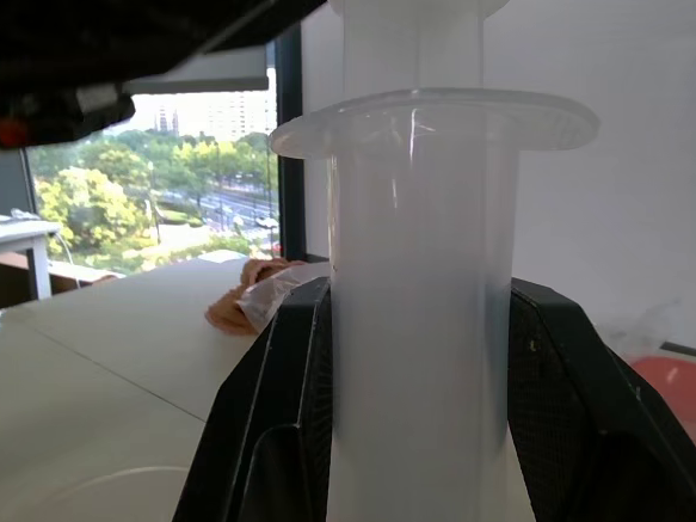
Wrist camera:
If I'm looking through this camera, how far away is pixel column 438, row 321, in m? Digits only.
0.079
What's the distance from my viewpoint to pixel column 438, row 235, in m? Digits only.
0.078
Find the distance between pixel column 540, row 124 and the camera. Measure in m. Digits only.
0.079
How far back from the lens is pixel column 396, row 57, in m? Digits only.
0.082
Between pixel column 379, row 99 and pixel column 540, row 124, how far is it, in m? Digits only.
0.028
